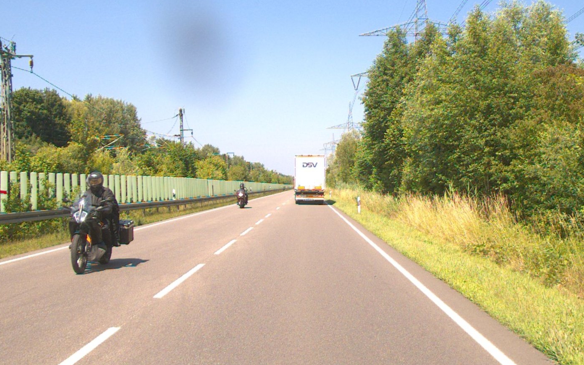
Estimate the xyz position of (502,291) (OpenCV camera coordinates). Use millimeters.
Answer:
(2891, 1426, 9191)

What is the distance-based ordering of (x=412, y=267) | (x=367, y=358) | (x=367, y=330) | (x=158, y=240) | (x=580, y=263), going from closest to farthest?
(x=367, y=358) < (x=367, y=330) < (x=580, y=263) < (x=412, y=267) < (x=158, y=240)

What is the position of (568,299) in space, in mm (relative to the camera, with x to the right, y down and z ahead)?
(3577, 1444, 8627)

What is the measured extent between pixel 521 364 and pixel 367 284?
16.2ft

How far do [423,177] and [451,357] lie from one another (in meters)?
29.6

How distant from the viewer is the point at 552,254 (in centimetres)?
1177

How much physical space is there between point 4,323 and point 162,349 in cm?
245

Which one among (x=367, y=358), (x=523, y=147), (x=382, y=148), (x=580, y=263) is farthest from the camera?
(x=382, y=148)

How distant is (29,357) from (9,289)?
14.3 feet

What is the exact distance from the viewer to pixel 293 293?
974 cm

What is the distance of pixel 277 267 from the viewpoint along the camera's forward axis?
12938mm

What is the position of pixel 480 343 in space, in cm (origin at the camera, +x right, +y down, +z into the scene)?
(189, 153, 670)

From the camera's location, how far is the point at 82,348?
21.2 ft

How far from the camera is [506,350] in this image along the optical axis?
6.48m

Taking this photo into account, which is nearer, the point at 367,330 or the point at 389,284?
the point at 367,330

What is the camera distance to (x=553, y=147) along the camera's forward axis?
19959mm

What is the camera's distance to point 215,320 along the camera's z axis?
25.7 ft

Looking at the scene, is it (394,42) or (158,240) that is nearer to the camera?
(158,240)

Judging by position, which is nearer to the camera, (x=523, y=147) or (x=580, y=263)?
(x=580, y=263)

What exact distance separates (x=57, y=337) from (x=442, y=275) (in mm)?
6662

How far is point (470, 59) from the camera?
27401 mm

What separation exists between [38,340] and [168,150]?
53.5 metres

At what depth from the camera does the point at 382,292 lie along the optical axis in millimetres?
9960
